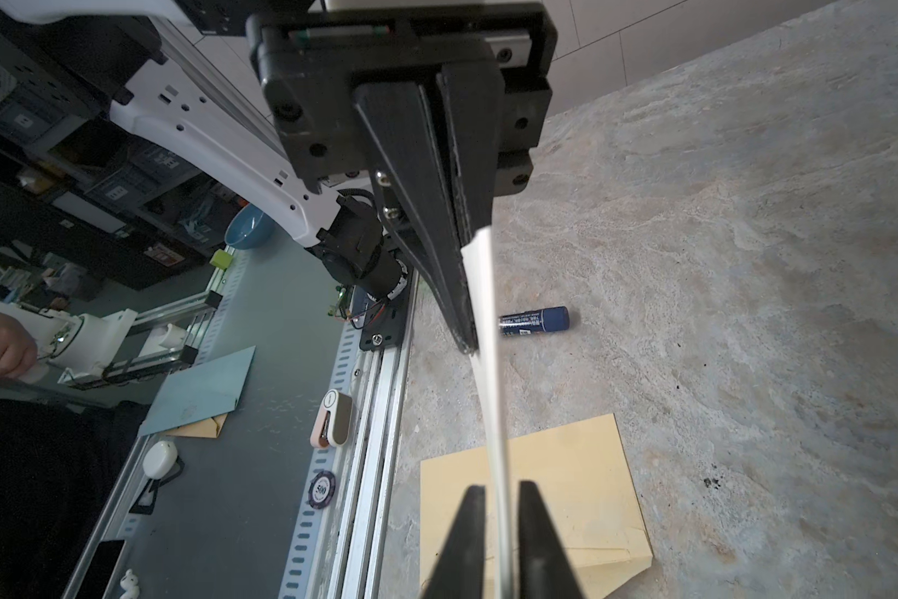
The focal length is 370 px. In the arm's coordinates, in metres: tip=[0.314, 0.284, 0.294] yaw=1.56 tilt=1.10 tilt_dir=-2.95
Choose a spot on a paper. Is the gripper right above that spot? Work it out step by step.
Paper: at (572, 458)
Where the gripper would land: (610, 542)
Offset right in the picture ≈ -0.024 m
Offset up in the picture ≈ 0.065 m
Picture right, in the arm's axes = (cos(yaw), sin(yaw)) = (cos(1.56), sin(1.56)) = (0.011, 1.000)
Picture up, in the arm's axes = (-sin(yaw), cos(yaw)) = (-1.000, 0.011)
Move = offset right * picture right + offset up * picture up = -0.024 * (0.011, 1.000) + 0.065 * (-1.000, 0.011) = (-0.065, -0.023) m
New position = tip + move = (0.314, 0.284) + (-0.065, -0.023) = (0.249, 0.261) m
Length of the move = sqrt((-0.065)^2 + (-0.023)^2) = 0.069 m
Lined up (within 0.02 m)? 0.069 >= 0.02, so no
